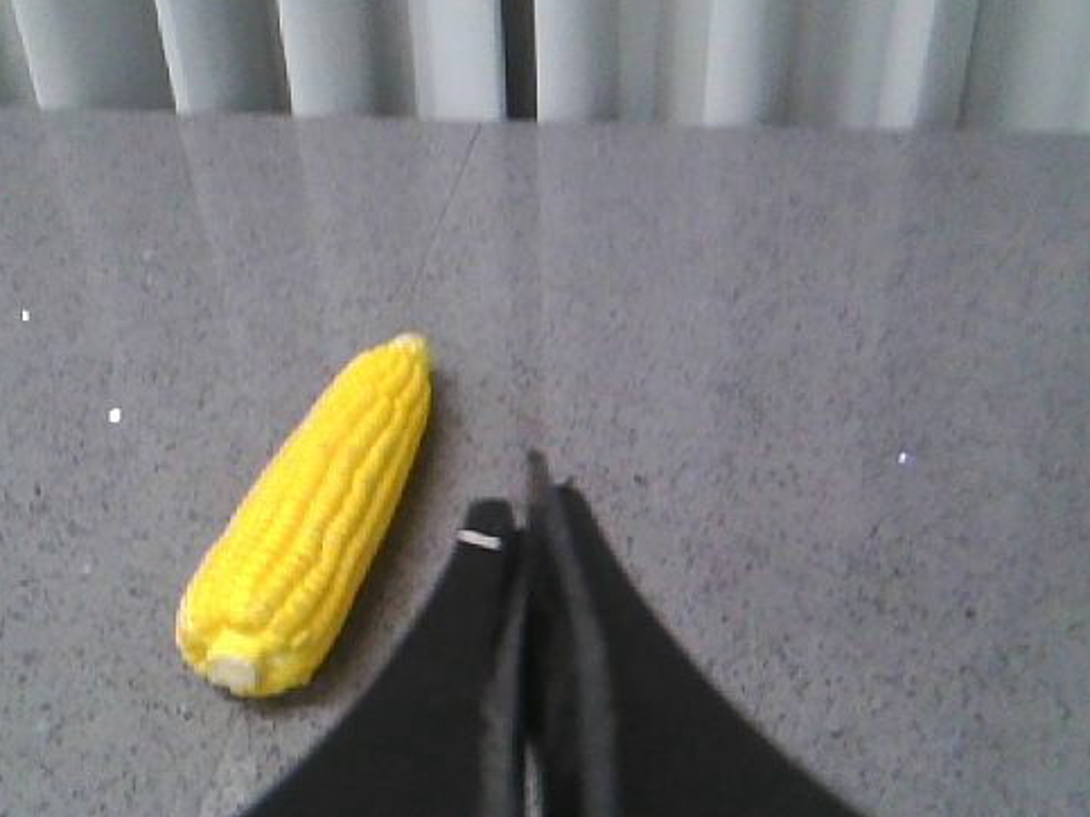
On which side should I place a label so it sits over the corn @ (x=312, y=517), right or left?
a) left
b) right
a

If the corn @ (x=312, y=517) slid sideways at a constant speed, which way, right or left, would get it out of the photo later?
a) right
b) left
a

